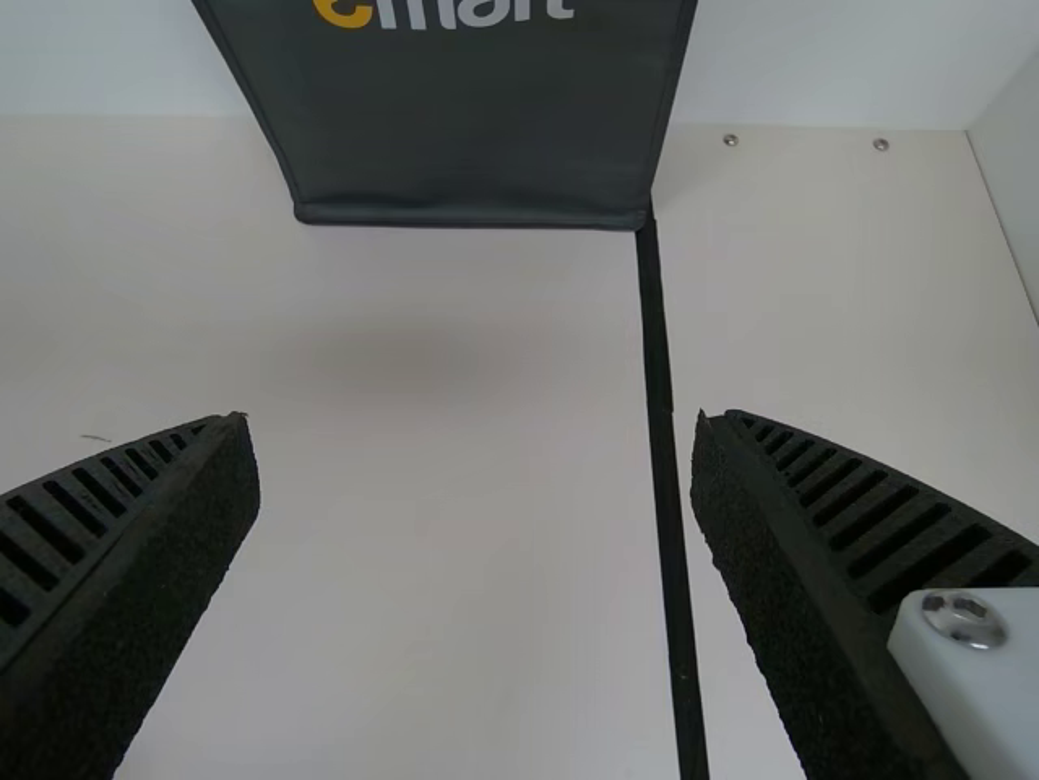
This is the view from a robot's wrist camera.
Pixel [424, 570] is 0.0 centimeters above the tabletop.
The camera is 42.7 centimeters above the tabletop.
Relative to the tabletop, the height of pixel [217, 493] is 33.2 centimeters.
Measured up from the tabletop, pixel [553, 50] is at 16.1 centimeters.
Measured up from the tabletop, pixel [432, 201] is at 2.5 centimeters.
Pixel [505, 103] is 12.1 centimeters above the tabletop.
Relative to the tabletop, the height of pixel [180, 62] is 5.4 centimeters.
